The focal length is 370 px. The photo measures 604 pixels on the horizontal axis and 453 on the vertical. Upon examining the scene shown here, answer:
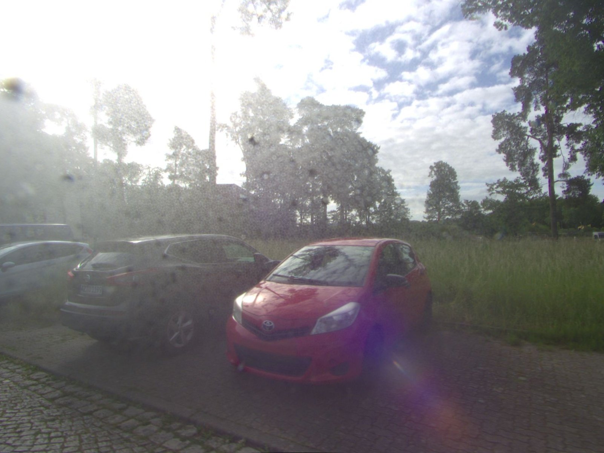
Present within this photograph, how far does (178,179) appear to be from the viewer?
75144 mm

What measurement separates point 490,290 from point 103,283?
618 cm

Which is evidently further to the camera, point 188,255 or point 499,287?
point 499,287

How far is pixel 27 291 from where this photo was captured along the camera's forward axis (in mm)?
7898

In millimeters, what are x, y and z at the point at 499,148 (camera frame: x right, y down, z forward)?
(21959, -8297, 41803)

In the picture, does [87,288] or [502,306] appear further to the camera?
[502,306]

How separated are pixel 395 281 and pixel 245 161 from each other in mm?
48208

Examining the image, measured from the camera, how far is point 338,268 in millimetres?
5857

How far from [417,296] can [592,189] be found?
39.7 meters

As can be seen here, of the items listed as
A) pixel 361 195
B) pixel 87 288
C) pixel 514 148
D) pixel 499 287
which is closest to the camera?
pixel 87 288

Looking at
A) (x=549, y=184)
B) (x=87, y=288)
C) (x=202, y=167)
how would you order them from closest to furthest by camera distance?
(x=87, y=288) → (x=549, y=184) → (x=202, y=167)

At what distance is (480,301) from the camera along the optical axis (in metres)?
6.42

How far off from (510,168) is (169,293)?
45070 millimetres

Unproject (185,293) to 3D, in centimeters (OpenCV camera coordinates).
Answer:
(-158, 88, 500)

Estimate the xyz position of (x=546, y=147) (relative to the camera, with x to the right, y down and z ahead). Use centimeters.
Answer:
(2480, -767, 3824)

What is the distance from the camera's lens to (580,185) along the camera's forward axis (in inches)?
1392

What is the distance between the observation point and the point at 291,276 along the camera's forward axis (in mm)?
4780

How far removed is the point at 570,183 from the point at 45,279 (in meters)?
42.2

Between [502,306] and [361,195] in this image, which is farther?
[361,195]

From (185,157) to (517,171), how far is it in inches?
2253

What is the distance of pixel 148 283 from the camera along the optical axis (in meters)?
4.60

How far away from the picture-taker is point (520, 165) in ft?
135

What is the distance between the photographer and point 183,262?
5.14 m
